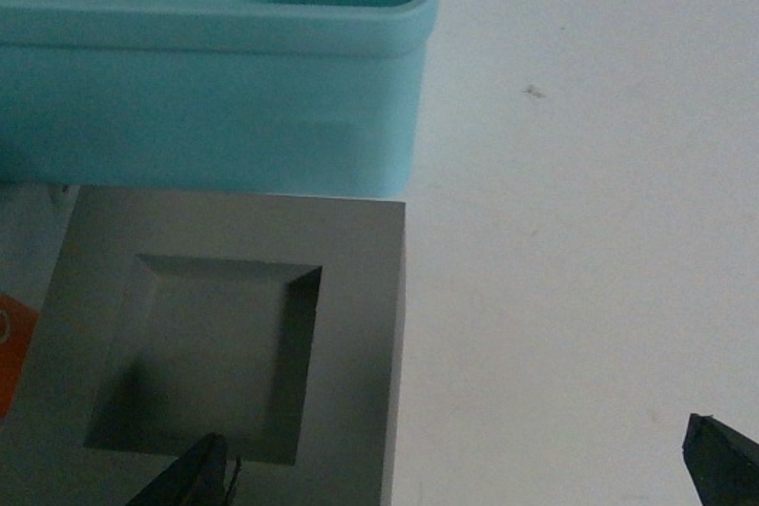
- Distance between end-effector fingertips and the box at column 267, row 77? A rough figure will do. Spell it out.
- one hundred twenty-three millimetres
